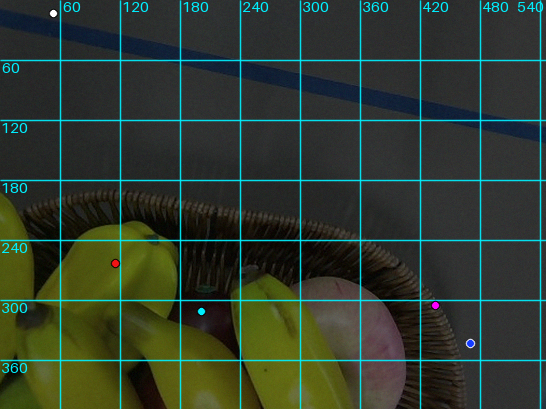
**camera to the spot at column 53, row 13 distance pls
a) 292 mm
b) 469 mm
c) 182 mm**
a)

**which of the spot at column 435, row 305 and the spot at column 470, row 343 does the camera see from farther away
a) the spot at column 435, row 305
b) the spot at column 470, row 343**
b)

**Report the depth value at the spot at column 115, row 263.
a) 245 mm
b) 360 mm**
a)

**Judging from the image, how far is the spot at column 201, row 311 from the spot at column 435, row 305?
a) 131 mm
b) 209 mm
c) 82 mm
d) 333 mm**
a)

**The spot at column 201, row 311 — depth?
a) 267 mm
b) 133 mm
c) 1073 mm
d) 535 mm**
a)

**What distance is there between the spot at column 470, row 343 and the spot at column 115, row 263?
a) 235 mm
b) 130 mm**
a)

